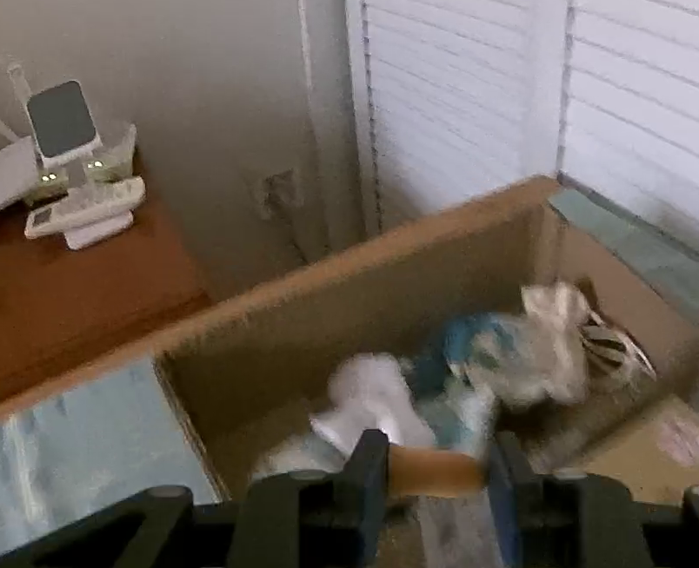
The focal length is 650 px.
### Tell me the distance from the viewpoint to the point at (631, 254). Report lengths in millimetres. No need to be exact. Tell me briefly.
The scene depth at the point at (631, 254) is 416 millimetres.

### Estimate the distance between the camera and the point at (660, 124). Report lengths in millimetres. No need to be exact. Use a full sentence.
The point at (660, 124) appears at a camera distance of 422 millimetres.

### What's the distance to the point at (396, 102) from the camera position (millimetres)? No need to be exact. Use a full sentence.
The point at (396, 102) appears at a camera distance of 848 millimetres.

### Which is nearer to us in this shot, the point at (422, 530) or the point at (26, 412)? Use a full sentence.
Checking the point at (422, 530) against the point at (26, 412), the one with less depth is the point at (422, 530).

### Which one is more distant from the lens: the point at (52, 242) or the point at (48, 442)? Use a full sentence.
Of the point at (52, 242) and the point at (48, 442), the one with the larger depth is the point at (52, 242).

